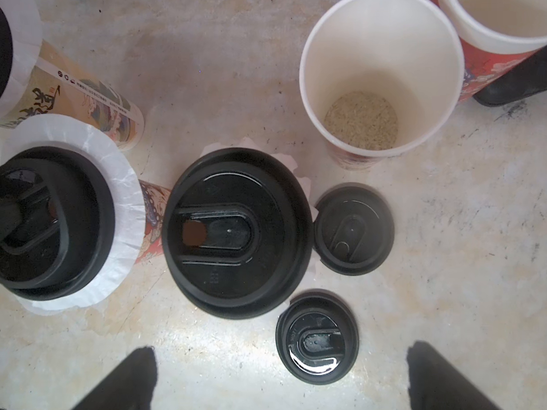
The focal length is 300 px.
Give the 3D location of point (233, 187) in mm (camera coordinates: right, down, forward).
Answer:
(-21, -9, 160)

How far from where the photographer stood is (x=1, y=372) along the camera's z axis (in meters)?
0.396

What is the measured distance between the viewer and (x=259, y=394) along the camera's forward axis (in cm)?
33.8

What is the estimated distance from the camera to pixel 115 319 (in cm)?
37.3

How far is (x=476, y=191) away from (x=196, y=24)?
37.3cm

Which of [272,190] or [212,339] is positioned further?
[212,339]

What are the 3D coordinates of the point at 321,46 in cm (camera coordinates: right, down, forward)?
(3.0, -9.2, 18.5)

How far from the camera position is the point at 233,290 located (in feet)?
0.517

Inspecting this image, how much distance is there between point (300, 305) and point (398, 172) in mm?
172

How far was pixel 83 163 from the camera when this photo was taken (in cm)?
18.9

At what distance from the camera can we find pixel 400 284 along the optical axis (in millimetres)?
319

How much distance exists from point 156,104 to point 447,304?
0.400 m

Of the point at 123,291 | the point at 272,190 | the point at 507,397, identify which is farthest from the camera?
the point at 123,291

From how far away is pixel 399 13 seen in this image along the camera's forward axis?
0.173 metres

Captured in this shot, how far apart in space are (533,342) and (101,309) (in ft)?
1.582

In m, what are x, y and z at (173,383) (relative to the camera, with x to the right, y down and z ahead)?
(-0.118, 0.196, 0.356)

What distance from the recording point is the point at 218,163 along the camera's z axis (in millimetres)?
164

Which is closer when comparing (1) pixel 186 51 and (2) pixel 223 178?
(2) pixel 223 178

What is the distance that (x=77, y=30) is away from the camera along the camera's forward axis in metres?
0.401

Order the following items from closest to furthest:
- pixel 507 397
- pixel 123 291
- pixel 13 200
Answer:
pixel 13 200
pixel 507 397
pixel 123 291

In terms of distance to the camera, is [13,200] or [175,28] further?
[175,28]

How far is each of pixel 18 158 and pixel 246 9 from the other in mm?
292

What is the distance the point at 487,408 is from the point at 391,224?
10.03 inches
